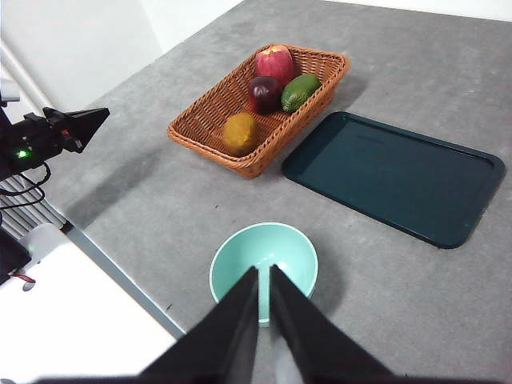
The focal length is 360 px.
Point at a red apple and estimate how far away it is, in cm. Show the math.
Pixel: (273, 62)
Opposite edges: (255, 65), (293, 65)
Size in the image = 293 - 255 = 38 px
True size ≈ 6.6 cm
Depth = focal length * true size / size in the image = 360 * 6.6 / 38 = 62.5 cm
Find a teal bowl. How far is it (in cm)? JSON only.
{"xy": [262, 246], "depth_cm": 43.6}
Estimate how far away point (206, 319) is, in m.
0.087
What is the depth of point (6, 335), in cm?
46.8
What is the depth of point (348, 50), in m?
0.737
